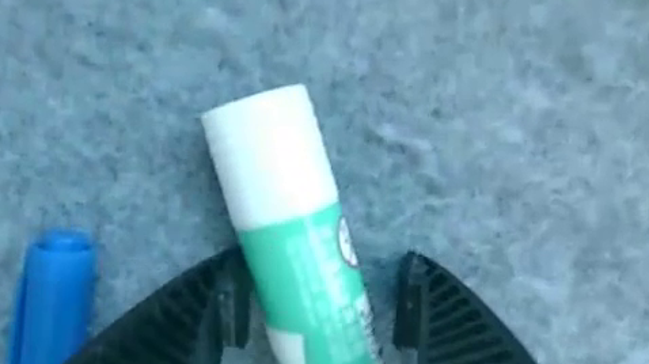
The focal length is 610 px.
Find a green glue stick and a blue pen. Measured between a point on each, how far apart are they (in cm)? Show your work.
Green glue stick: pixel (296, 231), depth ~ 11.3 cm
Blue pen: pixel (52, 303), depth ~ 11.9 cm
Gap across the image ~ 5.0 cm
Depth gap = 11.9 - 11.3 = 0.6 cm
Total distance = sqrt(gap across the image**2 + depth gap**2) = sqrt(5.0**2 + 0.6**2) = 5.0 cm
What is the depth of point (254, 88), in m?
0.127
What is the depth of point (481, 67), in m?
0.125
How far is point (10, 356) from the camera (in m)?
0.123
